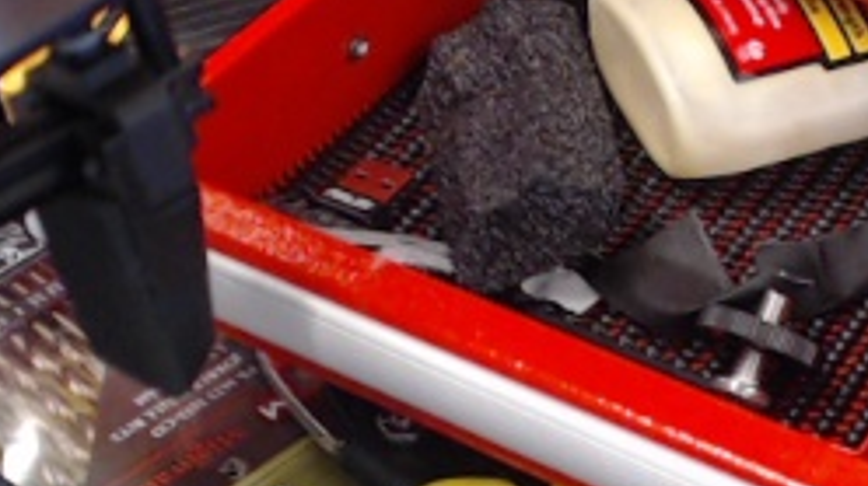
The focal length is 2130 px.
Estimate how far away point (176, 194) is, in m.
0.33
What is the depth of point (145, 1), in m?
0.33
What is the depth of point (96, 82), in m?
0.33
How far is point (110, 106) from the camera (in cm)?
32.2
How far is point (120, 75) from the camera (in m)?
0.33
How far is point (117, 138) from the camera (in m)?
0.32
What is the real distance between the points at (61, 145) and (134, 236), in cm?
1.7
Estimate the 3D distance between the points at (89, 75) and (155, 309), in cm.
3.9
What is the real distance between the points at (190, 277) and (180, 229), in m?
0.009
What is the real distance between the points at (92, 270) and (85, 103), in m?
0.04
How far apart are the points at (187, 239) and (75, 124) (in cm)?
2.5
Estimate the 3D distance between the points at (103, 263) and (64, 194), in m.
0.02
